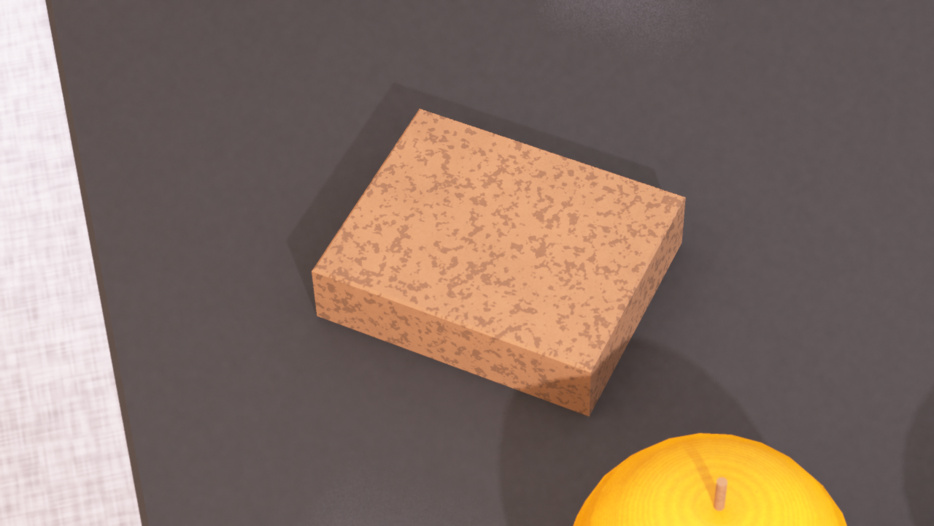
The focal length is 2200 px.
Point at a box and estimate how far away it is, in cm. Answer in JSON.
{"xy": [500, 259], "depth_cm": 61.5}
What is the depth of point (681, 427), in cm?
60.4
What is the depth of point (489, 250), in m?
0.617
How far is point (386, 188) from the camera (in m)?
0.633
